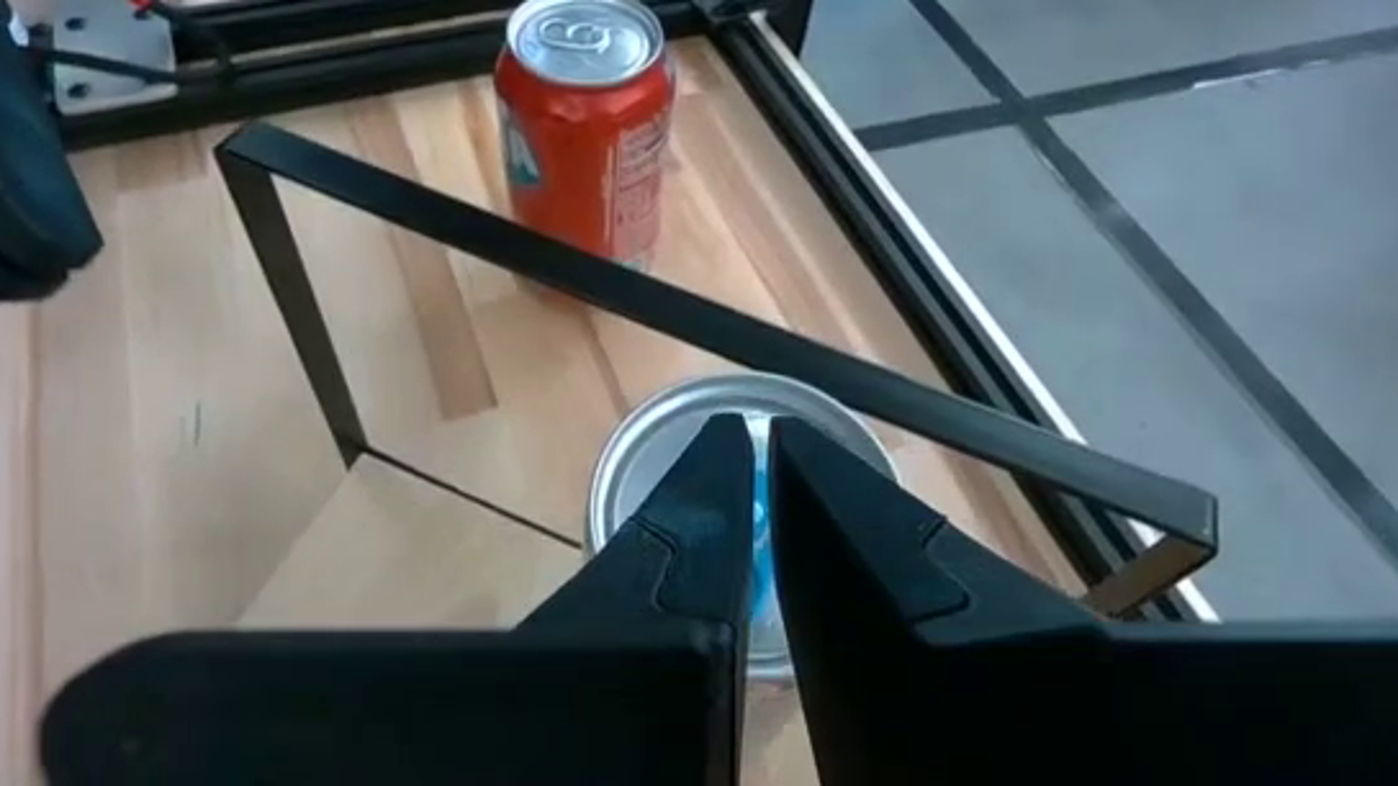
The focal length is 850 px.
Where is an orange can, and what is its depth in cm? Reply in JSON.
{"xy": [584, 68], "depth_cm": 28.7}
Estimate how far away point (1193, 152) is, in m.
1.83
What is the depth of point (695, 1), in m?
0.48
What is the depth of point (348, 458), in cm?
26.9
